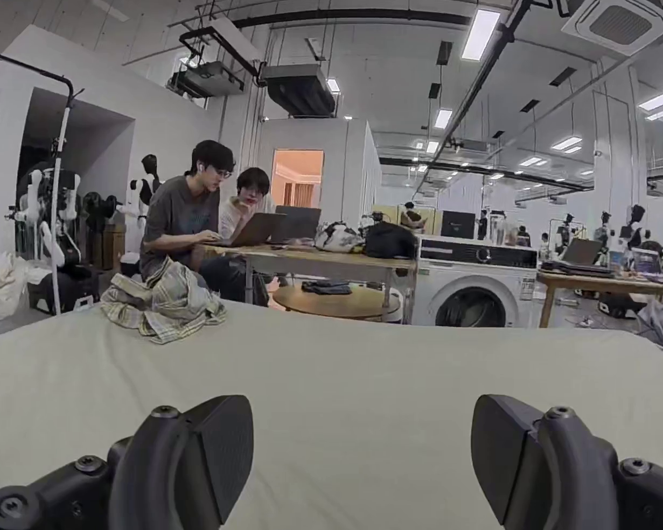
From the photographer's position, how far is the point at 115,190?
3.96 m

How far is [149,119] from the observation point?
4143 millimetres

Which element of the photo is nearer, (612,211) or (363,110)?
(612,211)

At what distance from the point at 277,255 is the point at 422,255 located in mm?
642

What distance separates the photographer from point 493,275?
1249 millimetres

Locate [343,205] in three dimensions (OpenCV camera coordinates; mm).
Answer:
(231, -1197, 6118)

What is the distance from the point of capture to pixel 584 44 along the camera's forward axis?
3472 mm

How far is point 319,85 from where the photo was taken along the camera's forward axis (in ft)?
15.55

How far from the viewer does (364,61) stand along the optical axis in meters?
6.15

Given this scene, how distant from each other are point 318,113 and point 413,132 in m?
2.71

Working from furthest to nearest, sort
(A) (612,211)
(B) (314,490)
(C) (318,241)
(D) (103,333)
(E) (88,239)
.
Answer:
(A) (612,211) > (E) (88,239) > (C) (318,241) > (D) (103,333) > (B) (314,490)

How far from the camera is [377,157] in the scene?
23.878 ft

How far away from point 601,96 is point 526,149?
2.67 m

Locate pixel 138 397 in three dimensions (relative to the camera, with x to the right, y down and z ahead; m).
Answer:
(-0.327, 0.220, 0.423)

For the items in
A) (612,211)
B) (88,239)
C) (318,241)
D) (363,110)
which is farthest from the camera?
(363,110)

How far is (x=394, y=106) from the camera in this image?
6847 millimetres

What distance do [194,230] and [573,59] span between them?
25.088 feet

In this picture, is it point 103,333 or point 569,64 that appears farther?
point 569,64

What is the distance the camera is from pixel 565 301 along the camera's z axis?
11.385 feet

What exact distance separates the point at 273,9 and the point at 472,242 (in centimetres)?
538.5

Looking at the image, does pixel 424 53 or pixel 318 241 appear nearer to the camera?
pixel 318 241

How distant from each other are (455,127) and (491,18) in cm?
443.4

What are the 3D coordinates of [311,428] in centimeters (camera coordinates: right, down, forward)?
(-3.4, 24.6, 42.0)
